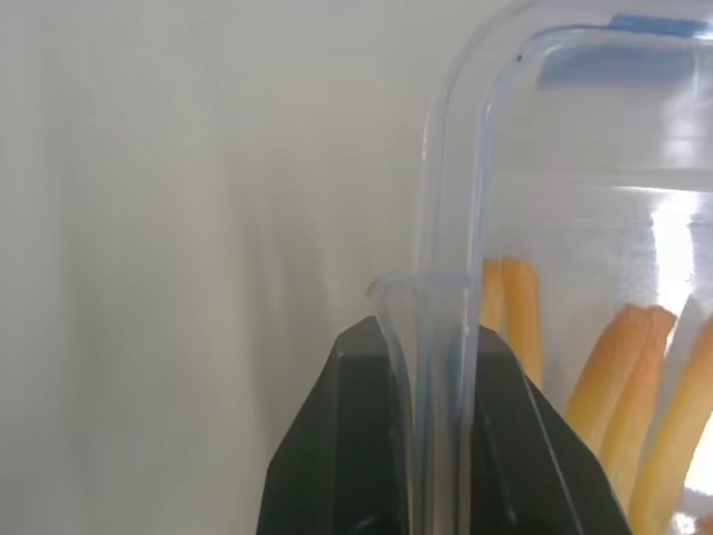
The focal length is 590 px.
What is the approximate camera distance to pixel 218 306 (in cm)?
15.0

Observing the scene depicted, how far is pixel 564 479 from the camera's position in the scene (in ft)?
0.208

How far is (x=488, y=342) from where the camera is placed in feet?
0.270

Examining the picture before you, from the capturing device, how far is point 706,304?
0.140 meters

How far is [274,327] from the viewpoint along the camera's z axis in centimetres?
15.1

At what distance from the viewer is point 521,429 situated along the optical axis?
6.8cm

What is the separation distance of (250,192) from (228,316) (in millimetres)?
34

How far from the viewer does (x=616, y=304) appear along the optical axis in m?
0.136

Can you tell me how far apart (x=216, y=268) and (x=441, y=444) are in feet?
0.306

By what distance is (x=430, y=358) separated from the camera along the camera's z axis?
3.44 inches

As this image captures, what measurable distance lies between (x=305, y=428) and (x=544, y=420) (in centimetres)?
2.9

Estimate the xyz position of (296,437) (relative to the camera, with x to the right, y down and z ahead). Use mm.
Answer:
(-7, 20, 68)

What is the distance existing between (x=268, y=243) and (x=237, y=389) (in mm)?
39

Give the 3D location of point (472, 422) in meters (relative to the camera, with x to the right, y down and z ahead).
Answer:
(0.014, 0.019, 0.070)

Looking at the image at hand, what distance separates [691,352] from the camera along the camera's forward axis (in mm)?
133

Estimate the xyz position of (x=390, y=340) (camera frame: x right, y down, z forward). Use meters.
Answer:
(0.005, 0.010, 0.082)
